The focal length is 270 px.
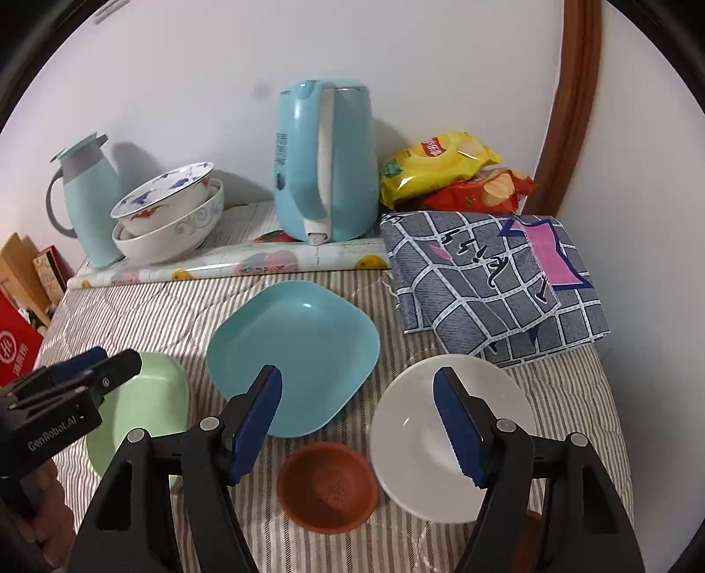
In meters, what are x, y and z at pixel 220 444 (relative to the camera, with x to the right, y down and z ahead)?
(-0.042, 0.044, 0.067)

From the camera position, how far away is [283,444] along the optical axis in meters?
0.201

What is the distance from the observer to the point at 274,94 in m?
0.315

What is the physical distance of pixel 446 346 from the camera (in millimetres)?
218

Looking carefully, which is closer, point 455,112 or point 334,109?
point 334,109

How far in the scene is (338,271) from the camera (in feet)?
1.079

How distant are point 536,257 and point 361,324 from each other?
0.221 meters

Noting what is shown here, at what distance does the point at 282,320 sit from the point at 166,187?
35.1cm

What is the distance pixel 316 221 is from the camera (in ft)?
1.016

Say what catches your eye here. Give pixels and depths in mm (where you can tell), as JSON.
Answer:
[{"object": "white bowl", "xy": [440, 436]}, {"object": "blue plate", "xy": [295, 352], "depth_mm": 253}]

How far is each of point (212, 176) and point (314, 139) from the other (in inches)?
12.09

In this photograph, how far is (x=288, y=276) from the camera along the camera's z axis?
0.323 m

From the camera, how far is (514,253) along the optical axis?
0.902 ft

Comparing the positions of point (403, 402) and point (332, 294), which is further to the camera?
point (332, 294)

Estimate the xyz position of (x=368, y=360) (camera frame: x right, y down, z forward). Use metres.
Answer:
(0.009, 0.052, 0.232)

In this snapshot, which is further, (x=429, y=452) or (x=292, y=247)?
(x=292, y=247)

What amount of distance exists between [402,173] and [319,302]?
0.215m

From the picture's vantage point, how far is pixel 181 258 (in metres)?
0.325
